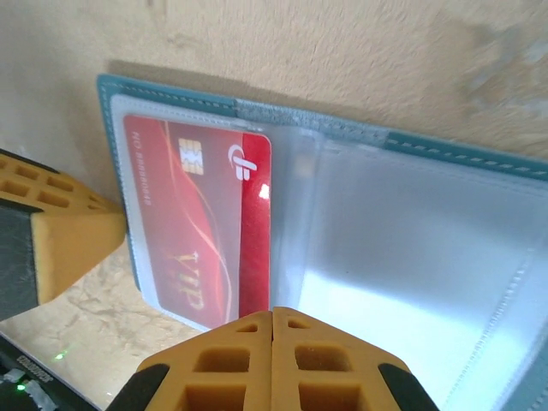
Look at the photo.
For alignment with the wallet at (402, 237), how should the TCP move across and up or down in its own frame?
A: right: 3.6 cm, down: 2.2 cm
B: left: 3.6 cm, up: 2.2 cm
C: right: 3.6 cm, up: 2.2 cm
D: left: 3.6 cm, down: 2.2 cm
Answer:
C
Relative to the gripper's current aim, how far over and up or down is the red credit card at (202, 177)?
A: left: 2.3 cm, down: 3.2 cm
B: right: 2.3 cm, down: 3.2 cm
C: right: 2.3 cm, up: 3.2 cm
D: left: 2.3 cm, up: 3.2 cm
Answer:
D
Depth estimate for the red credit card at (202, 177), please.
A: 4.2 cm
B: 6.7 cm
C: 10.6 cm
Answer:
C
How far does the TCP still need to travel forward to reach the level of the wallet at (402, 237), in cm?
Answer:
1.2 cm
